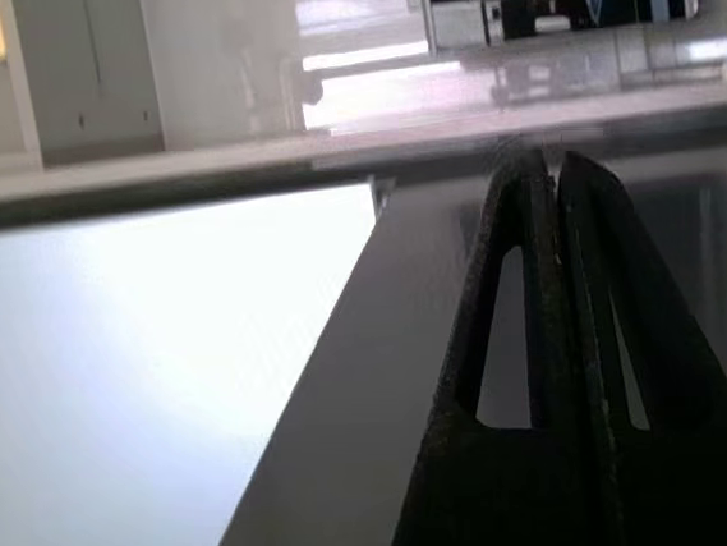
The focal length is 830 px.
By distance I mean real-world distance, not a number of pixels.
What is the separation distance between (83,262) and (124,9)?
71.2cm

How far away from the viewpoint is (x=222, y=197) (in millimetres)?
661

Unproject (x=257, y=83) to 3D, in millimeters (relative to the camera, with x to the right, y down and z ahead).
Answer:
(-164, -299, 1318)

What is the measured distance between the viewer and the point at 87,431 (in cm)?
70.0

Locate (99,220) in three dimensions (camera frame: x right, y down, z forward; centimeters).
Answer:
(-19.9, -4.1, 66.5)

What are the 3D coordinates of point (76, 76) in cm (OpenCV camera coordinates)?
(-36.3, -25.3, 109.8)

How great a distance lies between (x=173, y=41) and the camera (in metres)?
1.321

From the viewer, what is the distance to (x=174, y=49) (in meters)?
1.324

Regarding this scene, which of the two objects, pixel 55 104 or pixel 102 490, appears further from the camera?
pixel 55 104

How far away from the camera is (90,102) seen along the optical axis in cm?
112.8

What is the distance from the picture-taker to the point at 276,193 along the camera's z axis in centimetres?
64.2

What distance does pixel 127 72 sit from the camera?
49.01 inches

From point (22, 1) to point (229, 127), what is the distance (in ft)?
1.301

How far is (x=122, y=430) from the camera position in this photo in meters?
0.695

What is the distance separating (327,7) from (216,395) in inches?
30.92

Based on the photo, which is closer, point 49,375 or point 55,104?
point 49,375

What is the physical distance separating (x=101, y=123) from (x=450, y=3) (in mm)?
569

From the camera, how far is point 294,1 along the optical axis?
1.280m

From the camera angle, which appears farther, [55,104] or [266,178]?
[55,104]

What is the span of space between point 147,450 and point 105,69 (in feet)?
2.177

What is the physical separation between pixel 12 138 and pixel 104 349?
80.5 centimetres
